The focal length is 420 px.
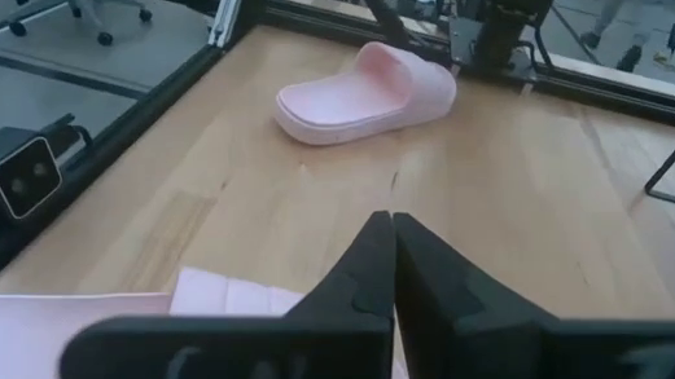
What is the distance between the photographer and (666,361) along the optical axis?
35 millimetres

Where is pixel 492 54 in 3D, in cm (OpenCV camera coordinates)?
(22.1, -19.1, 58.5)

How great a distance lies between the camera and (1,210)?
0.262 meters

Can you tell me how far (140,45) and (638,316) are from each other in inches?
94.24

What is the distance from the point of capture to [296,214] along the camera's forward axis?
338 millimetres

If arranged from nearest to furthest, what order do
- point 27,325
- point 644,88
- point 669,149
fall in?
point 27,325
point 669,149
point 644,88

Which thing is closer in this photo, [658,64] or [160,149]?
[160,149]

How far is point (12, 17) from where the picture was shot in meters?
2.128

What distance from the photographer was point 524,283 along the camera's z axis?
0.321m

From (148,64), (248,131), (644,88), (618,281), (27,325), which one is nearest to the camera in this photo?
(27,325)

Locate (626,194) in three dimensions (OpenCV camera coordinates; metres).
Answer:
(0.308, 0.006, 0.438)

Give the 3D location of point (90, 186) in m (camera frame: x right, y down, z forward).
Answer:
(-0.188, -0.002, 0.327)

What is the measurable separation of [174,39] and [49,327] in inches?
93.89

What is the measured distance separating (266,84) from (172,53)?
1942 mm

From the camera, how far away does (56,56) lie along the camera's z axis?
1.983 metres

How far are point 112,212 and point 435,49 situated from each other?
0.468 metres

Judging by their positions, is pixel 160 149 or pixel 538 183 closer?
pixel 160 149

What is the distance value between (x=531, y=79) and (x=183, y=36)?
2.203 m

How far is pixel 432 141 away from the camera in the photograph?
452 mm

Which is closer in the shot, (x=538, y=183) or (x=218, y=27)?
(x=538, y=183)

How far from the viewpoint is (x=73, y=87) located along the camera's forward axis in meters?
1.830

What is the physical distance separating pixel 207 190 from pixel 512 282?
0.812ft

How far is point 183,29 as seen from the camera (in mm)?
2407
